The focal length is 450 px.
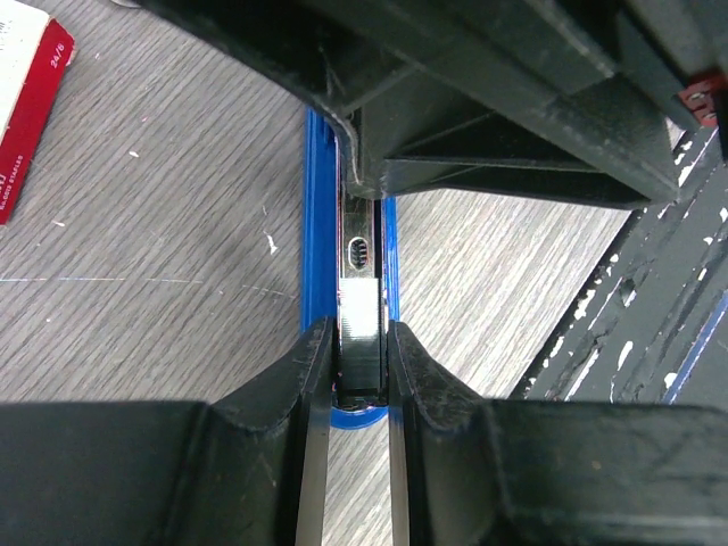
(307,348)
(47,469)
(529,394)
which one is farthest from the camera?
(529,394)

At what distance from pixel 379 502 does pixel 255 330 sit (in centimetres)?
8.2

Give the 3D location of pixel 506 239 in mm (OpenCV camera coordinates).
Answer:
(60, -15, 189)

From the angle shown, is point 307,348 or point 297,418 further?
point 307,348

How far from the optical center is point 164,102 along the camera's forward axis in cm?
16.1

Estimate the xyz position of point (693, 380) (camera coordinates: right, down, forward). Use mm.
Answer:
(152, 49, 204)

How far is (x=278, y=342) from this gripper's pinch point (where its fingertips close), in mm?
35

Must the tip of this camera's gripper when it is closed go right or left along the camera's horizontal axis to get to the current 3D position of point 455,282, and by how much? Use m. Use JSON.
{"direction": "right", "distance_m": 0.040}

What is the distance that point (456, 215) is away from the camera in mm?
184

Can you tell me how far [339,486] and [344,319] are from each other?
0.074m

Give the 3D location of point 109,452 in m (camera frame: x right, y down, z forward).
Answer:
(-0.019, 0.013, 0.032)

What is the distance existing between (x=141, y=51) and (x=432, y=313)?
0.481 feet

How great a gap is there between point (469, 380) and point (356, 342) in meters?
0.069

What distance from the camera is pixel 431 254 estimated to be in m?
0.181

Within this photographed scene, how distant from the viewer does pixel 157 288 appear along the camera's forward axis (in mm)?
158

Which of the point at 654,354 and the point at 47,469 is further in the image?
the point at 654,354

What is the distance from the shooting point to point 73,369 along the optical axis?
15.1cm

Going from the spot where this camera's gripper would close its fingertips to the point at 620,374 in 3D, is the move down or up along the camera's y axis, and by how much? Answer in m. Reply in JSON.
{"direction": "down", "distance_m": 0.028}

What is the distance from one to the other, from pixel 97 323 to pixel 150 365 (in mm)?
23

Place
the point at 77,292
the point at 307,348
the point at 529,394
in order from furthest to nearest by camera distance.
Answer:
the point at 529,394 → the point at 77,292 → the point at 307,348

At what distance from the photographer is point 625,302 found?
201mm

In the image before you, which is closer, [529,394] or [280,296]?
[280,296]

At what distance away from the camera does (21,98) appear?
0.449 ft

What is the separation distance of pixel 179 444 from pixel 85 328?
0.476ft

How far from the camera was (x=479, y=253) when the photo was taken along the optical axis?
0.186 meters

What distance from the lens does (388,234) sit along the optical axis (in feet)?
0.548

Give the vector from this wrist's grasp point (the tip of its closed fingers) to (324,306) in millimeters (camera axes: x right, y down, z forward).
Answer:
(-12, -6, 7)
